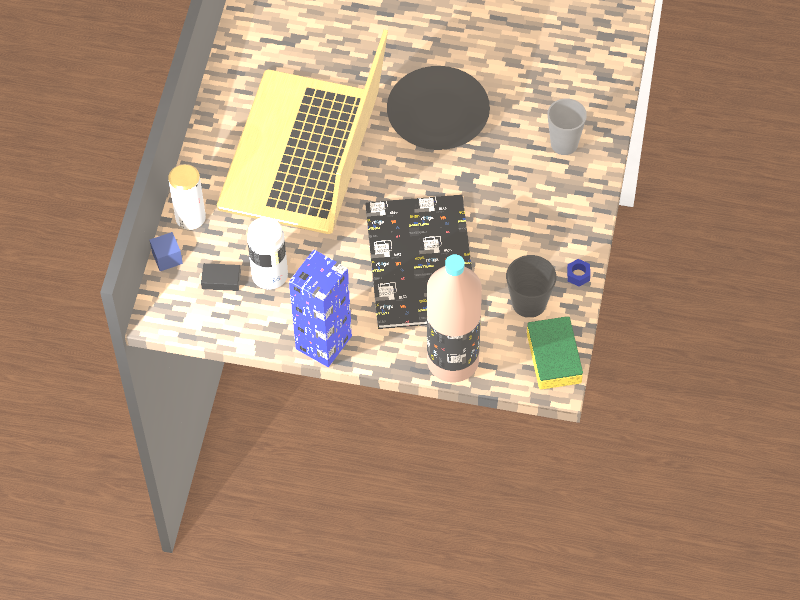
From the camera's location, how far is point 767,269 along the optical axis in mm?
4928

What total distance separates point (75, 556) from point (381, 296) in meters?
1.084

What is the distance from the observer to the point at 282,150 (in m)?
4.042

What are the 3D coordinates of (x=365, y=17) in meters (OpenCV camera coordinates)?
(-0.064, -0.522, 4.207)

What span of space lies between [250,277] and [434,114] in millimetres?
466

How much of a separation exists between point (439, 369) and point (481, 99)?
569 millimetres

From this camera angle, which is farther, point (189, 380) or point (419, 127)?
point (189, 380)

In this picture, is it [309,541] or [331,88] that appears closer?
[331,88]

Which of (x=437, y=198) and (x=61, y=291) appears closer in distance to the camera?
(x=437, y=198)

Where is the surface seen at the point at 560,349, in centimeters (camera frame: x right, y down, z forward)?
(26.8, 8.3, 380.0)

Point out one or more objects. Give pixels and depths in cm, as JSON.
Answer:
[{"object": "book", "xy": [412, 252], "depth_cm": 392.9}, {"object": "sponge", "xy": [554, 352], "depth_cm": 379.7}]

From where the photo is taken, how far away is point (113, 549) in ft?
15.110

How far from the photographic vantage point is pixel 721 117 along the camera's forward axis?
5135 mm

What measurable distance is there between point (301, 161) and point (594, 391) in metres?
1.047

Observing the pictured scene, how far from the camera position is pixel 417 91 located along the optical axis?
4111 mm

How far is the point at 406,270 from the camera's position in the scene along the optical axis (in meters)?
3.911

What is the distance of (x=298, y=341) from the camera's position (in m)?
3.817

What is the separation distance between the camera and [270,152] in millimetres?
4040
